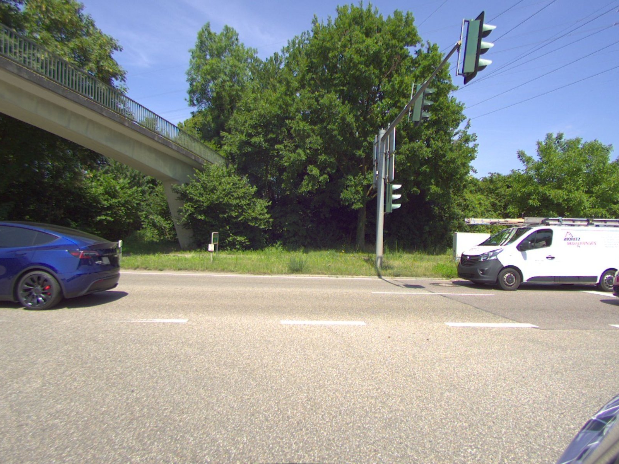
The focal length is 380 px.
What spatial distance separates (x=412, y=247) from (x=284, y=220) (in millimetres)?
9028

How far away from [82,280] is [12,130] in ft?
54.1

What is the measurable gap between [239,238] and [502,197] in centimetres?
2004

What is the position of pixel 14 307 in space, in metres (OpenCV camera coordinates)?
(-5.43, 1.34, 6.88)

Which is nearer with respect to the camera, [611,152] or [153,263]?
[153,263]

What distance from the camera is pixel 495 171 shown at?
96.0ft

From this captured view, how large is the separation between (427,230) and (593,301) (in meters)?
17.2

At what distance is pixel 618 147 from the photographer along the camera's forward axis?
2543cm

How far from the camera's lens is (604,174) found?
80.8ft

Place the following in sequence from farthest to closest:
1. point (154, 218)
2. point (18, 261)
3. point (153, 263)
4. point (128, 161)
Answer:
point (154, 218) → point (128, 161) → point (153, 263) → point (18, 261)

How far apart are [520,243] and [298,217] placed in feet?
46.6

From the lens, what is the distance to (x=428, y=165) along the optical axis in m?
22.1

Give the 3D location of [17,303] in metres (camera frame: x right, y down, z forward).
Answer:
(-5.74, 1.35, 7.33)

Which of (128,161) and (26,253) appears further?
(128,161)

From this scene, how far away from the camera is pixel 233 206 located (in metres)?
21.5

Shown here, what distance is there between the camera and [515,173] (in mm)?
26692

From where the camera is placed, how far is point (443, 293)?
998 centimetres

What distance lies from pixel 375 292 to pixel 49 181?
2841 cm

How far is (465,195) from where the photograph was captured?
892 inches

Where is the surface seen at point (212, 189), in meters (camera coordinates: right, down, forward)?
(-5.37, -2.25, 20.87)

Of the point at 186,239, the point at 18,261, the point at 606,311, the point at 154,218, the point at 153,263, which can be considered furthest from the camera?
the point at 154,218

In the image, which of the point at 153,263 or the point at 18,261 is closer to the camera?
the point at 18,261

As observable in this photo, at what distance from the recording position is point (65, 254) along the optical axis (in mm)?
6949
